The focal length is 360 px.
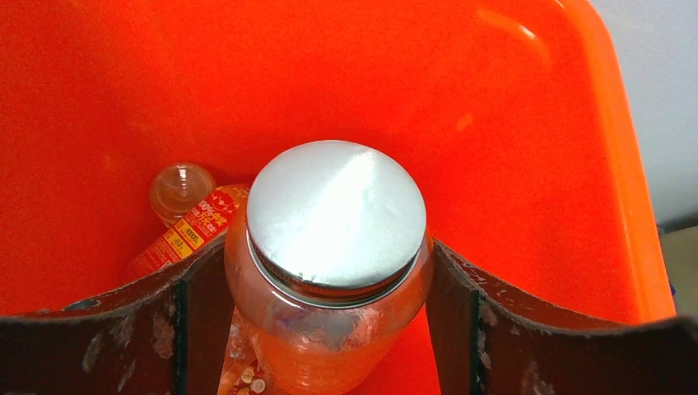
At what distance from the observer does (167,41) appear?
0.221 metres

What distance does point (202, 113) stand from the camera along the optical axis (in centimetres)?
28.7

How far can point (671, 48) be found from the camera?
317 millimetres

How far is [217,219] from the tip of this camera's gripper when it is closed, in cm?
18.8

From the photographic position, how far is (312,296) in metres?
0.092

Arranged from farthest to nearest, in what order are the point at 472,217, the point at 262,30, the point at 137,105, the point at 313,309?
the point at 137,105
the point at 472,217
the point at 262,30
the point at 313,309

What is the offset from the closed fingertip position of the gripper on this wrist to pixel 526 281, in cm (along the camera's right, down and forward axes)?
(9.8, 2.4, 3.3)

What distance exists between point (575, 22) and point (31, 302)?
1.098ft

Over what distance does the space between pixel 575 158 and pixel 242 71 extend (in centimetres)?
20.7

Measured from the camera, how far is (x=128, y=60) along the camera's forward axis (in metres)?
0.233

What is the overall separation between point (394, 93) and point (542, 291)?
158mm

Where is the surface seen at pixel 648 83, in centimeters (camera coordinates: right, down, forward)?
(30.4, -11.8, 35.6)

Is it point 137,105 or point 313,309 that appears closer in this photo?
point 313,309

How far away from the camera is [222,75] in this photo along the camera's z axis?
0.809 feet

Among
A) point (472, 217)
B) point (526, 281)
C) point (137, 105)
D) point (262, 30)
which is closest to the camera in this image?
point (526, 281)

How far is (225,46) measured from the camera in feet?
0.732

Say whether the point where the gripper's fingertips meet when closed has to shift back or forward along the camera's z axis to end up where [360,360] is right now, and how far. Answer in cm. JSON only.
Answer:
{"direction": "back", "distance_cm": 3.2}

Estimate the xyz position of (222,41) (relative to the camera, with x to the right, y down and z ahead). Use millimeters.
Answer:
(-78, -98, 220)

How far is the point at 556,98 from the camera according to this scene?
18.3 centimetres

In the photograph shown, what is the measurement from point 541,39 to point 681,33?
225 mm

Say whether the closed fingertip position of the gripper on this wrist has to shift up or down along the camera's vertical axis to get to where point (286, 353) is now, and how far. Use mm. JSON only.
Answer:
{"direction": "down", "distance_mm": 31}

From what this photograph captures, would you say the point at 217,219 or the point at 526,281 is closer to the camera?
the point at 526,281

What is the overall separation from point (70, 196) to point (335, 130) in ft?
0.637

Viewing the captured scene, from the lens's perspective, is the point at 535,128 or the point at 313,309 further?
the point at 535,128

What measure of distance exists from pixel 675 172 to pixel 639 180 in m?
0.484

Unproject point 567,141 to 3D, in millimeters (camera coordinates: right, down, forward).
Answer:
(107, -28, 172)

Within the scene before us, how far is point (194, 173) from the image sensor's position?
358 millimetres
